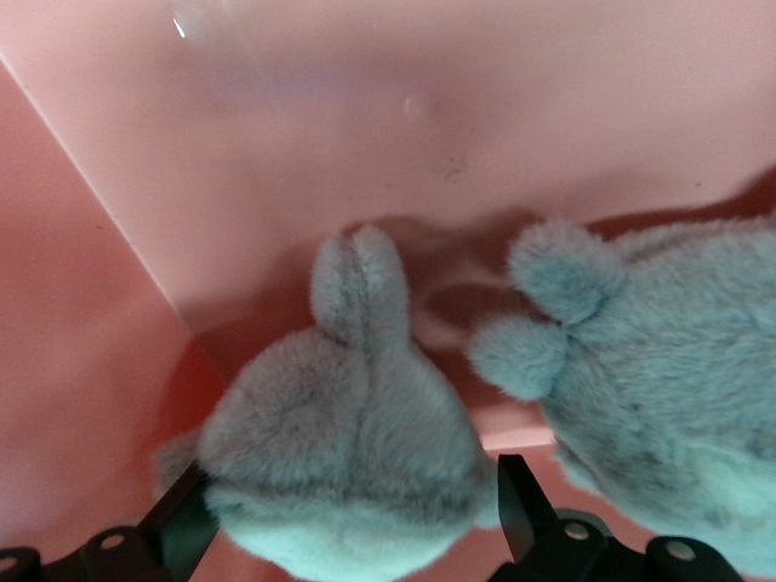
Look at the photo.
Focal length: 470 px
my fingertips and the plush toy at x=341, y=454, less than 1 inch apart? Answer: no
